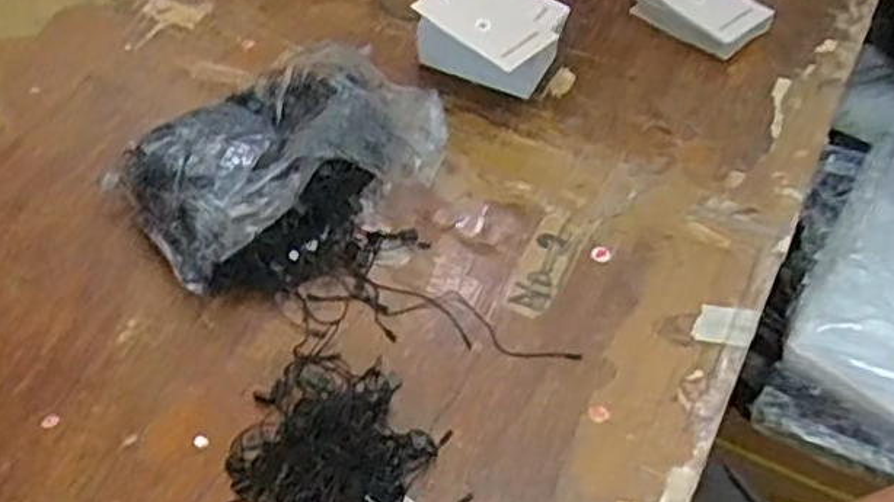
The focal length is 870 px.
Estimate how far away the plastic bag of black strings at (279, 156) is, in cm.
48.5
